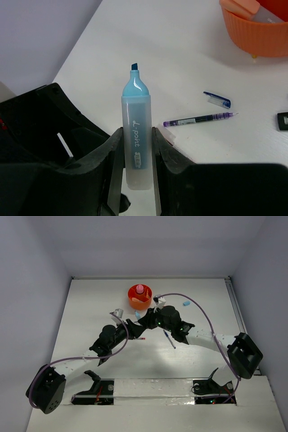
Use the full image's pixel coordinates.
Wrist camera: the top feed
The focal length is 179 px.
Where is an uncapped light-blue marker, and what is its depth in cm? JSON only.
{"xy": [136, 113], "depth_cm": 13.8}
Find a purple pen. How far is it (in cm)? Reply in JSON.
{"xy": [198, 119], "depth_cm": 29.0}
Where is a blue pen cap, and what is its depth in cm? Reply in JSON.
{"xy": [217, 100], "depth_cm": 28.9}
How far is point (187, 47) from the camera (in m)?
0.346
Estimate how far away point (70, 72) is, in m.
0.537
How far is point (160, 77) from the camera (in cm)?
36.0
